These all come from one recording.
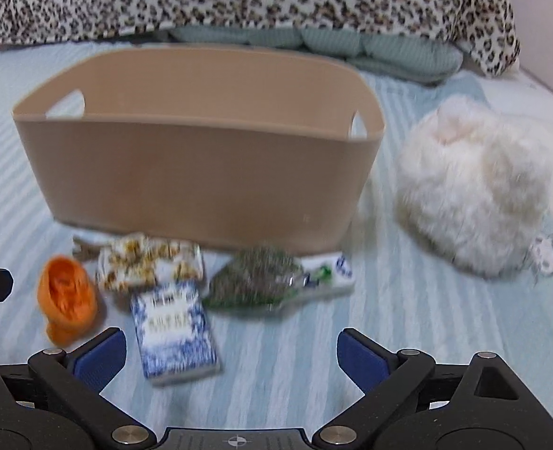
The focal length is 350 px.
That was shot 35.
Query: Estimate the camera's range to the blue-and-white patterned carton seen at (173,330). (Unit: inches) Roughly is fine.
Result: 8 inches
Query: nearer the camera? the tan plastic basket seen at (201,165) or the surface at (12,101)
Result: the tan plastic basket seen at (201,165)
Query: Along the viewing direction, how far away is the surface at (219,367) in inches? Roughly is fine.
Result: 8 inches
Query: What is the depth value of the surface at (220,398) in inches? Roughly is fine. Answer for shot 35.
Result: 8 inches
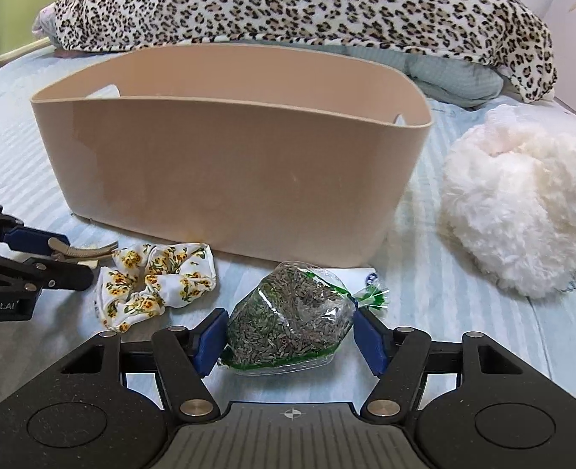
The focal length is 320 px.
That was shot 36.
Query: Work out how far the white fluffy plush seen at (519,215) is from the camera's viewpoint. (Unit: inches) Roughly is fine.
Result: 8 inches
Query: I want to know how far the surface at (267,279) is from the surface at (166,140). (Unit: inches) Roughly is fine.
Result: 4 inches
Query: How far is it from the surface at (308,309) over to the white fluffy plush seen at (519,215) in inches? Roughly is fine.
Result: 7 inches
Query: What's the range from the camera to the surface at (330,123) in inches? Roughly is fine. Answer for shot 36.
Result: 5 inches
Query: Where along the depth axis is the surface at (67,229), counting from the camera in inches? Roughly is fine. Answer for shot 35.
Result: 11 inches
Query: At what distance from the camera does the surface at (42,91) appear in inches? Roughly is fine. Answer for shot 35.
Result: 10 inches
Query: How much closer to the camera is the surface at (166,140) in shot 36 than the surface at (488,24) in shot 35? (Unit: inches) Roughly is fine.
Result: 17 inches
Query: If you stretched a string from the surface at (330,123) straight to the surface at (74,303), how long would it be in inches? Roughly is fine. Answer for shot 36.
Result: 8 inches
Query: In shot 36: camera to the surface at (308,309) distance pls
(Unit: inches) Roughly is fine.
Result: 5 inches
